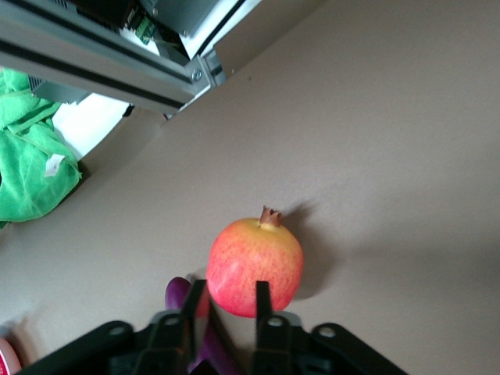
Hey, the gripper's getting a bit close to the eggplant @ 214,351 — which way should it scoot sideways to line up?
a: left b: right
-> a: left
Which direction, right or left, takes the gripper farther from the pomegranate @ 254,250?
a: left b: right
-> a: left
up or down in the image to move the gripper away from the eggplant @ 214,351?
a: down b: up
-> b: up
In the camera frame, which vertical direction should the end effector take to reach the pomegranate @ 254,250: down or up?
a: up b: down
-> a: up
